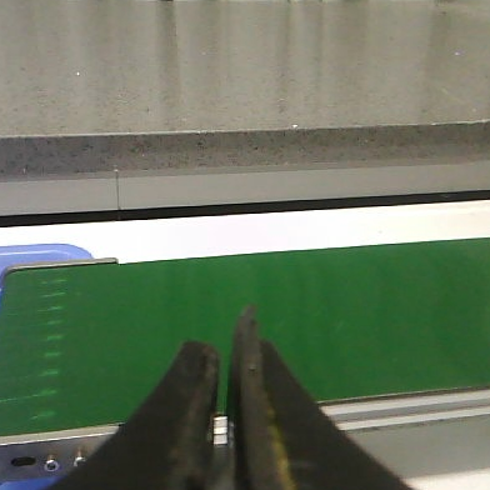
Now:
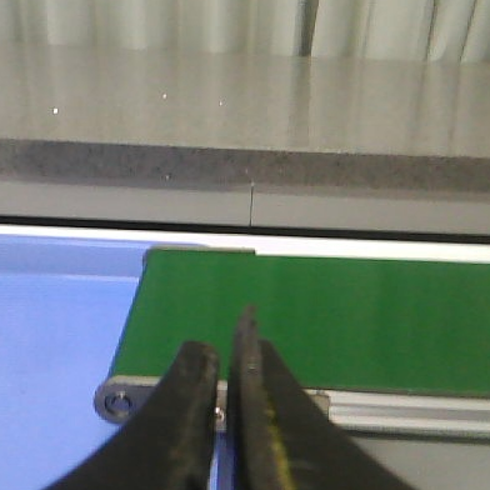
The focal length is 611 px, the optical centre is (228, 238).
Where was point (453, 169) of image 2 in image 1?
[309, 141]
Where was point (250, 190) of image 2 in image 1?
[114, 175]
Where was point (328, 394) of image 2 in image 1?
hidden
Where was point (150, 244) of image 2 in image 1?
[11, 250]
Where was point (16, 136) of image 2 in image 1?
out of view
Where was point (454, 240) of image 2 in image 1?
[316, 205]
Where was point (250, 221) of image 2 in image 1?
[119, 205]
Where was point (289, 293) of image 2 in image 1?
[150, 306]
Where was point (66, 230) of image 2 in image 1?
out of view
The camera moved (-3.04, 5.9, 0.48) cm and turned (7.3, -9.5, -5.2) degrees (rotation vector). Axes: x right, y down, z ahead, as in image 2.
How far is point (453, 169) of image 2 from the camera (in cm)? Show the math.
In image 1: (309, 141)
Lens distortion: small
With the camera's turn undone = (309, 141) rotated by (-7.3, 9.5, 5.2) degrees = (419, 230)
Shift in y = 230 − 169 = 61 px
Pixels from centre = 230 − 238 = -8 px
Depth = (focal length × move down − pixels from centre × move ahead) ÷ shift = (611 × 5.9 − (-8) × 0.48) ÷ 61 = (3604.9 − (-3.84)) ÷ 61 = 3608.74 ÷ 61 = 59.2 cm
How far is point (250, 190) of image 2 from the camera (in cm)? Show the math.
In image 1: (114, 175)
Lens distortion: small
With the camera's turn undone = (114, 175) rotated by (-7.3, 9.5, 5.2) degrees = (219, 248)
Shift in y = 248 − 190 = 58 px
Pixels from centre = 248 − 238 = 10 px
Depth = (focal length × move down − pixels from centre × move ahead) ÷ shift = (611 × 5.9 − 10 × 0.48) ÷ 58 = (3604.9 − 4.8) ÷ 58 = 3600.1 ÷ 58 = 62.1 cm
